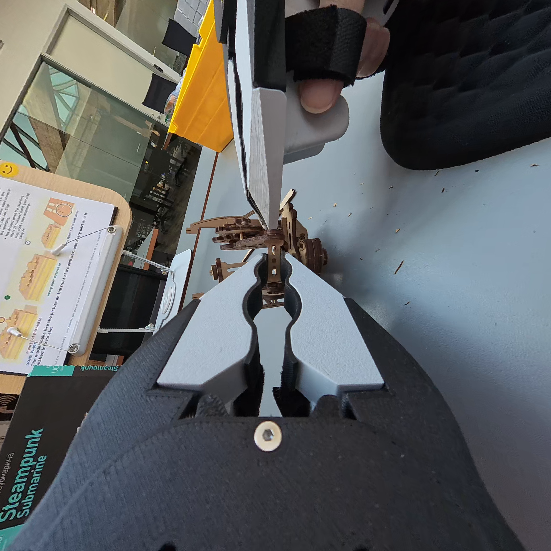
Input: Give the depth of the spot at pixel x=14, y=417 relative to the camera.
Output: 0.251 m or so.
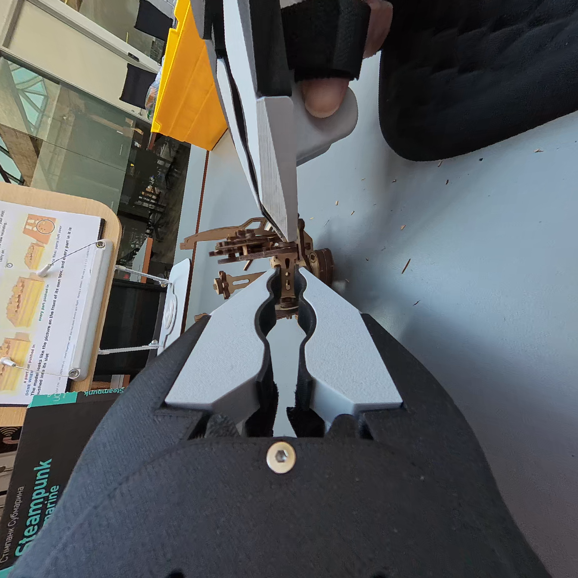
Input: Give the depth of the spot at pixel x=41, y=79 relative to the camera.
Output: 3.240 m or so.
